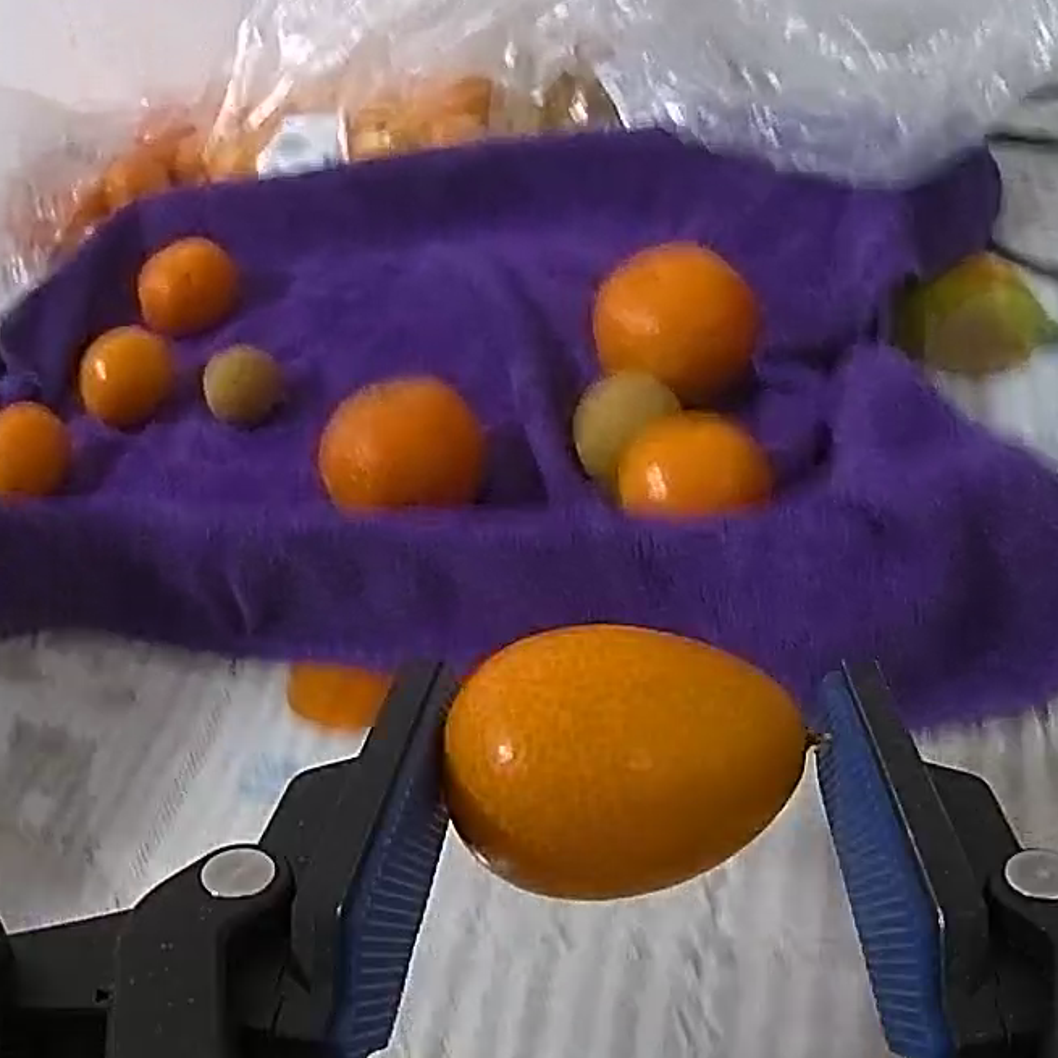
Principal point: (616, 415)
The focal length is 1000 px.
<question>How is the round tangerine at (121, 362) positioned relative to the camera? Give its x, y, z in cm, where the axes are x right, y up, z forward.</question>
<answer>(-17.4, 2.3, 30.2)</answer>
